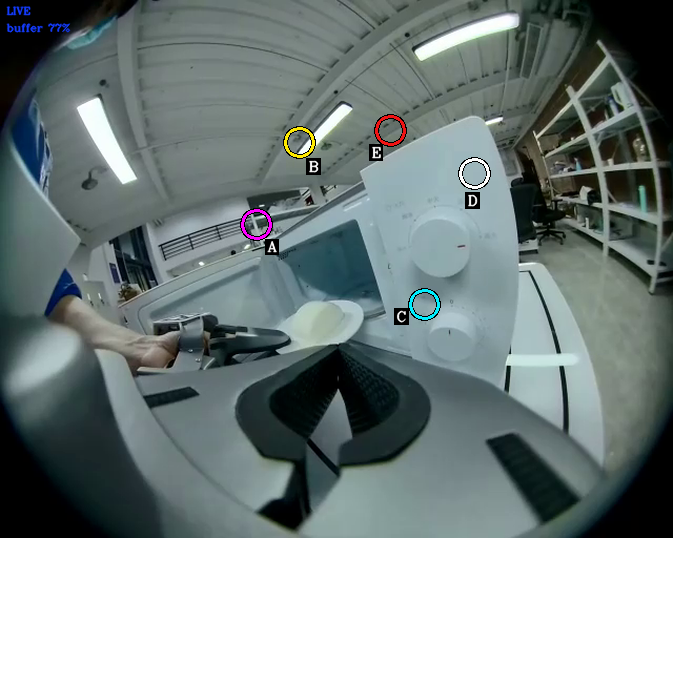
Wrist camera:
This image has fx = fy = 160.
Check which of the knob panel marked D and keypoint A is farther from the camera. keypoint A
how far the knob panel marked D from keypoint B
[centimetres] 311.6 centimetres
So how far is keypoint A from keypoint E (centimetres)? 327.8 centimetres
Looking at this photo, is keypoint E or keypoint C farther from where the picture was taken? keypoint E
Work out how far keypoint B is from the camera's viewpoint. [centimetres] 226.3 centimetres
